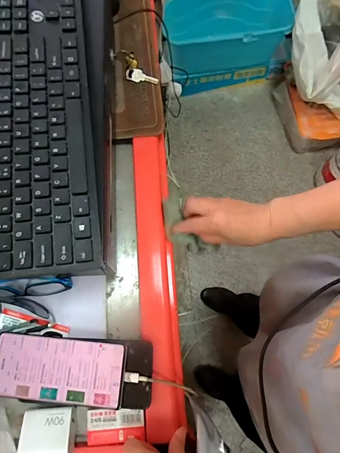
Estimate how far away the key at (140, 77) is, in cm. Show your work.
Endpoints: (125, 74), (158, 79)
Real span ≈ 5.5 cm
Apparent span = √((158 − 125)² + (79 − 74)²) = 33 px
Focal length ≈ 290 px
Depth = focal length × real span ÷ apparent span = 290 × 5.5 ÷ 33 = 48.3 cm
